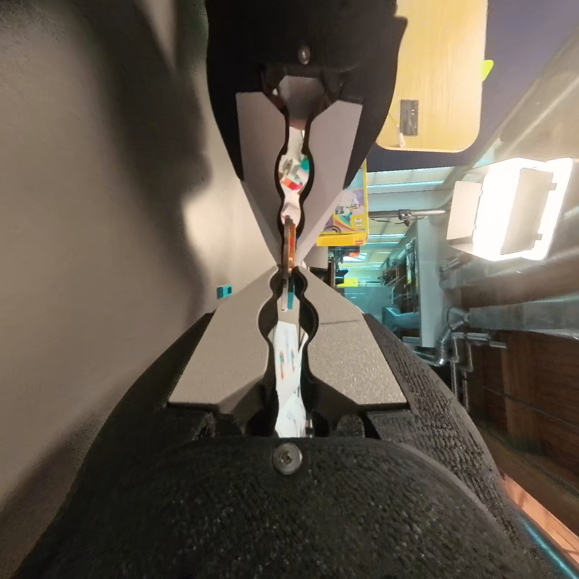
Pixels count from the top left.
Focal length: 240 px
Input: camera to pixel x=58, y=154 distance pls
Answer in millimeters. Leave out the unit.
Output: 73
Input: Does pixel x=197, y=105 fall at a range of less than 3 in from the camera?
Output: No.
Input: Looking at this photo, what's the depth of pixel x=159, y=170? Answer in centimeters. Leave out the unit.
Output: 11.5
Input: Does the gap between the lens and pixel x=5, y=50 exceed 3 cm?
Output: Yes.
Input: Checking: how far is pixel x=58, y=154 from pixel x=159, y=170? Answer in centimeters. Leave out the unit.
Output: 4.5
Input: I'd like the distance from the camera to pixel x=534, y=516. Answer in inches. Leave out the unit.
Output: 122.3
